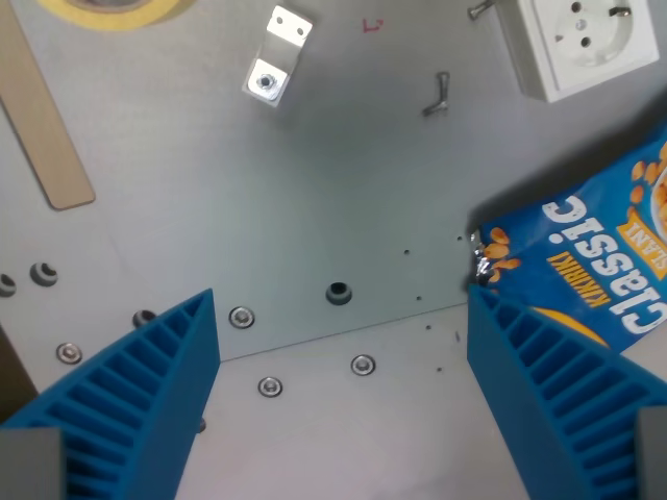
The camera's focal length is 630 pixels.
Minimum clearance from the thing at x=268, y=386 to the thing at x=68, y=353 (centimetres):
13
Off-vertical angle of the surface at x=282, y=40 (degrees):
72
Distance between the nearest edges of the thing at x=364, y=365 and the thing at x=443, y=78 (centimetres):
18
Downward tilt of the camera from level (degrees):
67
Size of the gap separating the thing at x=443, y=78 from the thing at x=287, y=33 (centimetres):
8
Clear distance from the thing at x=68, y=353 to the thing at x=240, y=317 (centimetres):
11
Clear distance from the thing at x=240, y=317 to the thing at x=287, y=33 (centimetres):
15
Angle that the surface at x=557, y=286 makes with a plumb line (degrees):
82
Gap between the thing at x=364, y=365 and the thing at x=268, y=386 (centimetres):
5
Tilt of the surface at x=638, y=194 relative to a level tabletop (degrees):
21
